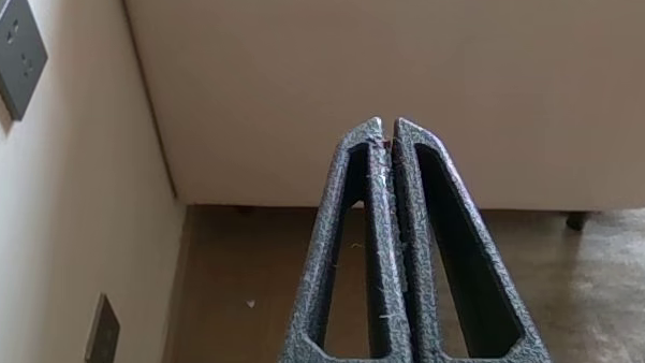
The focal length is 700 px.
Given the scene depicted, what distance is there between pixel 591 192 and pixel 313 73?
0.53 meters

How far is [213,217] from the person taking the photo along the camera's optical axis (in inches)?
54.41

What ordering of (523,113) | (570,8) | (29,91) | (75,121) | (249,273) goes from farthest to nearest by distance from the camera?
(249,273) > (523,113) > (570,8) > (75,121) > (29,91)

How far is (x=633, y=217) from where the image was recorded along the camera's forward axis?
1379 millimetres

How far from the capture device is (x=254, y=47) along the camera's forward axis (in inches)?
36.76

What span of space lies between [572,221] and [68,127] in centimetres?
99.9

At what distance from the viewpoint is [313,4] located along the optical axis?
2.885 feet

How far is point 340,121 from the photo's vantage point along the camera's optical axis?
1.04 m

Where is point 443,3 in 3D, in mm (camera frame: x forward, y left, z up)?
(874, -150, 221)

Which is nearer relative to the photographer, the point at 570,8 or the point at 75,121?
the point at 75,121

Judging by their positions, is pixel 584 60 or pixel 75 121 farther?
pixel 584 60

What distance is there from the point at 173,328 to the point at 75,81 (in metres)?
0.57

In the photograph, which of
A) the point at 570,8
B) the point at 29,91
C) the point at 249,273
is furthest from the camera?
the point at 249,273

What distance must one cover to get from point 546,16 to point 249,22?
0.38 metres

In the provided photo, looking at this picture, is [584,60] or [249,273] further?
[249,273]

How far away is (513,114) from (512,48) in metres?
0.13

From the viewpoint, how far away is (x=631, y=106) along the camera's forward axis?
1016 millimetres

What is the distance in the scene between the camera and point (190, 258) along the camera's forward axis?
129.3cm

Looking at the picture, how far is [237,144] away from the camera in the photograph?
1.08 meters

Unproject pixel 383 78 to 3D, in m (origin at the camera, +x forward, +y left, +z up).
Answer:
(0.976, -0.084, 0.142)

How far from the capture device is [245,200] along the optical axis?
3.927ft

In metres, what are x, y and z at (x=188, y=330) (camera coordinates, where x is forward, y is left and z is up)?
(1.231, 0.237, -0.261)

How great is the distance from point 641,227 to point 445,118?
57.8cm
